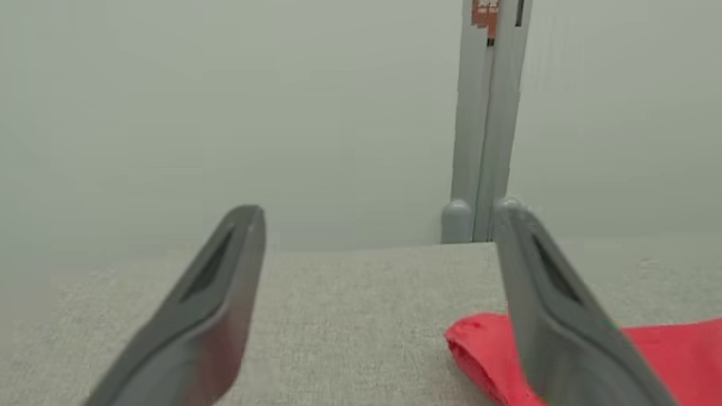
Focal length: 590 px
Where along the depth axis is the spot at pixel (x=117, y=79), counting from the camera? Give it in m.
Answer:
0.658
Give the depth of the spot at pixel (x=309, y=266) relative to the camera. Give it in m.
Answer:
0.411
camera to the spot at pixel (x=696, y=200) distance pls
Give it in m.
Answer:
0.803
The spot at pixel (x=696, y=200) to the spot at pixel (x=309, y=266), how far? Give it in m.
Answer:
0.637
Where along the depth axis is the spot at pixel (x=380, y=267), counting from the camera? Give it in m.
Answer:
0.410
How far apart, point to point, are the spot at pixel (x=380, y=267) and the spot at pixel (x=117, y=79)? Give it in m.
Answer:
0.425
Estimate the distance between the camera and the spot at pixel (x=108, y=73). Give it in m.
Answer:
0.653
